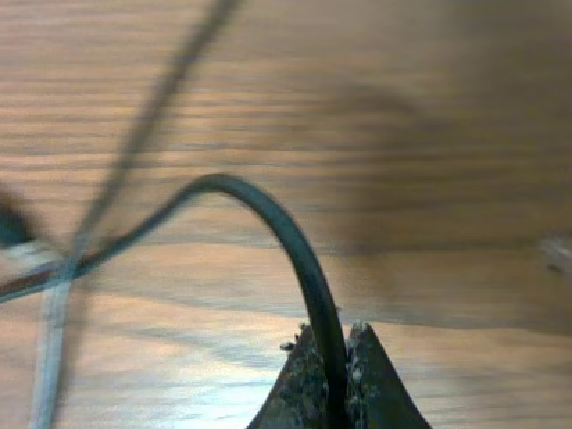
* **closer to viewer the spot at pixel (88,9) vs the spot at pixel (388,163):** spot at pixel (388,163)
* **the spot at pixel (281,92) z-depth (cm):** 18.8
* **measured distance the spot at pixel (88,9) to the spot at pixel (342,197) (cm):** 14.2
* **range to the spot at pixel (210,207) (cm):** 18.7
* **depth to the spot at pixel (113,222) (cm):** 19.3
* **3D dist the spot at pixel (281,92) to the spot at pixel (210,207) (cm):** 5.6
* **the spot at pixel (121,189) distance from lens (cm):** 19.4
